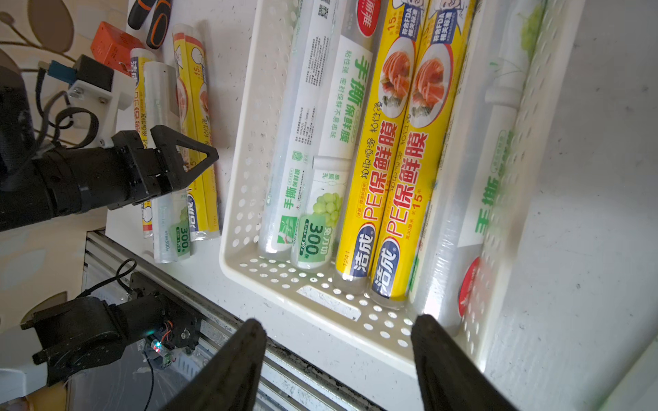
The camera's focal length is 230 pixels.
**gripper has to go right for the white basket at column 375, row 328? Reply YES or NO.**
YES

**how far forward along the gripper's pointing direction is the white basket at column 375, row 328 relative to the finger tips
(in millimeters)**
72

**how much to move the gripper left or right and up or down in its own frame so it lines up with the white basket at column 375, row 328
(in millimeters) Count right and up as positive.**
(38, -94)

